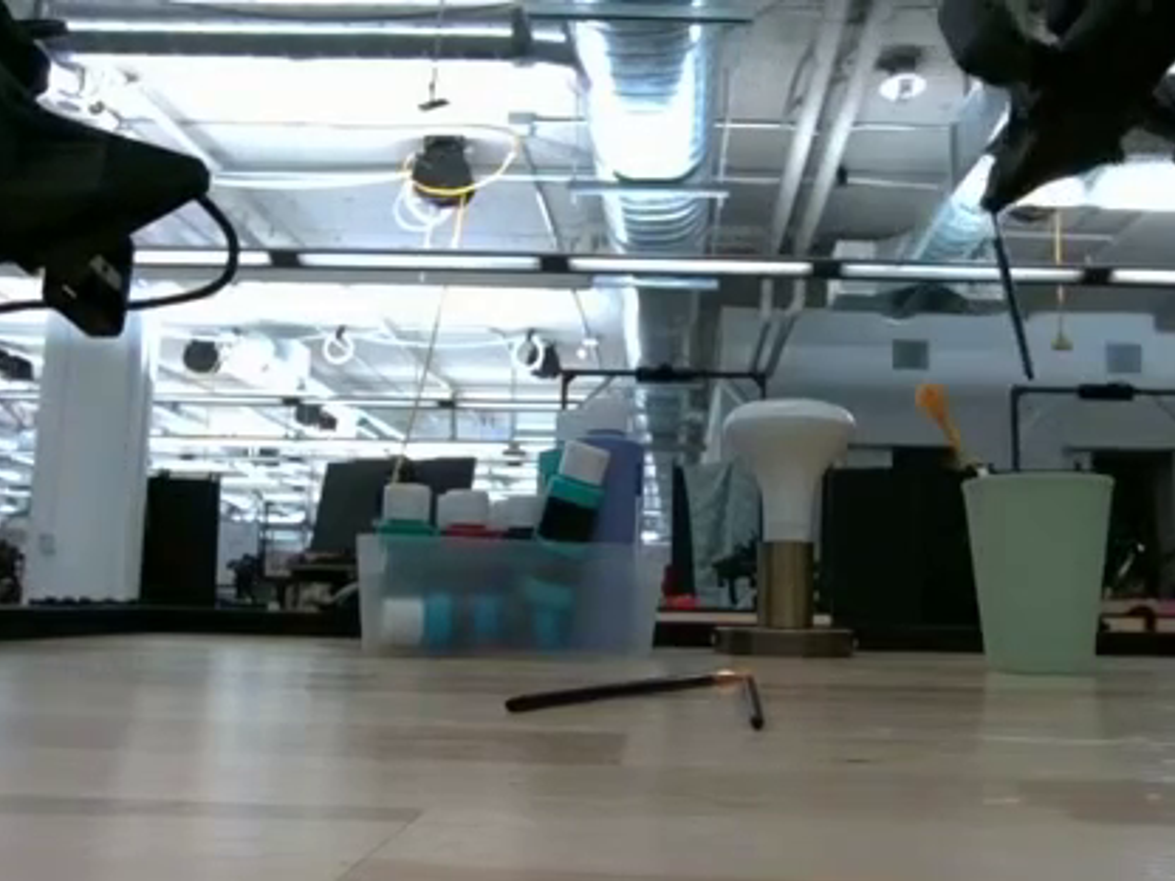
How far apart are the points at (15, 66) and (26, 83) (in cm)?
0.9
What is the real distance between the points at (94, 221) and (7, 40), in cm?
9.6
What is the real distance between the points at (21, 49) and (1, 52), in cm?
1.1
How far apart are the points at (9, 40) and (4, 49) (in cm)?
0.5
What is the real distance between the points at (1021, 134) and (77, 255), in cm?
48.8
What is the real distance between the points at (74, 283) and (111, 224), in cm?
8.7
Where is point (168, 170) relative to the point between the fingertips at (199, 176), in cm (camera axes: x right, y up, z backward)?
-0.9, -0.1, 0.8
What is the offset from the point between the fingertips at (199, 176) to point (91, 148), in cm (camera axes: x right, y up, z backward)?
-3.5, 0.6, 1.5
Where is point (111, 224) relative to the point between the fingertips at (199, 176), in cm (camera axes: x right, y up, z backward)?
-3.5, -2.0, 0.1
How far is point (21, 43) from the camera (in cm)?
40.1
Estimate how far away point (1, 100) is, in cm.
35.3
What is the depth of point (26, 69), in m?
0.408
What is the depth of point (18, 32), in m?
0.397
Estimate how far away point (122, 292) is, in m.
0.457
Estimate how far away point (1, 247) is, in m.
0.384
